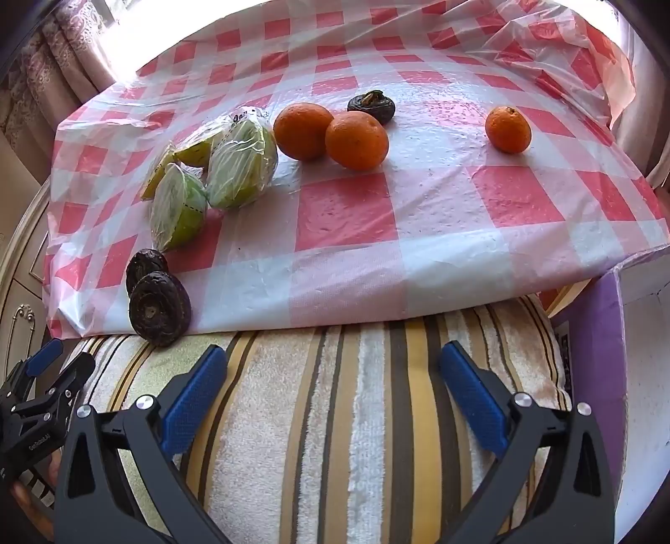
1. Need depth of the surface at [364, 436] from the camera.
7.7 cm
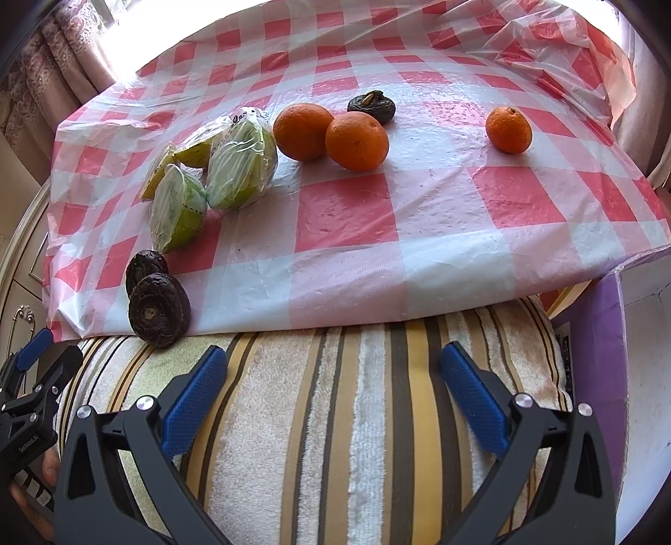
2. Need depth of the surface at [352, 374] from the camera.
9.8 cm
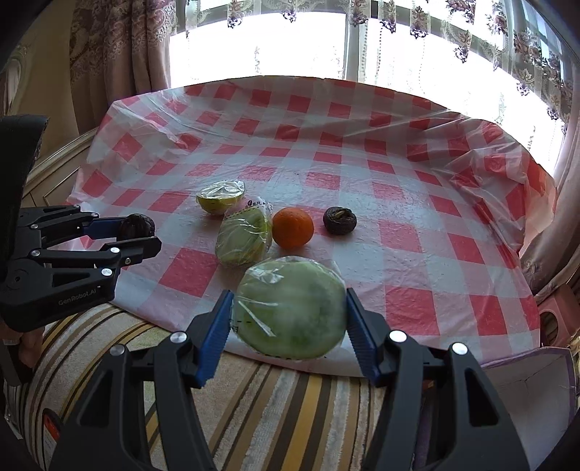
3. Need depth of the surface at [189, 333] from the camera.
7.8 cm
